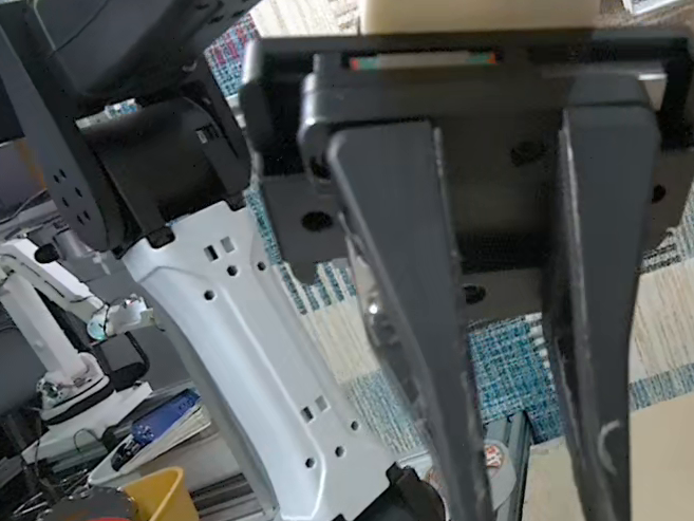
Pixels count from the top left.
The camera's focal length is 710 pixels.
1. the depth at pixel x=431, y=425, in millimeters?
The depth is 133 mm.
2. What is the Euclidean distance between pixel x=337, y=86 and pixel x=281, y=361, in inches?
Straight line: 12.8 in.
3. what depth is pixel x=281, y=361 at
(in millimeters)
464 mm.
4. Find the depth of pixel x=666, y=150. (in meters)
Its depth is about 0.161 m.
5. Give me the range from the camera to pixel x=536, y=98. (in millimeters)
The depth is 147 mm.
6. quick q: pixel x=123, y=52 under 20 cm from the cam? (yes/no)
No
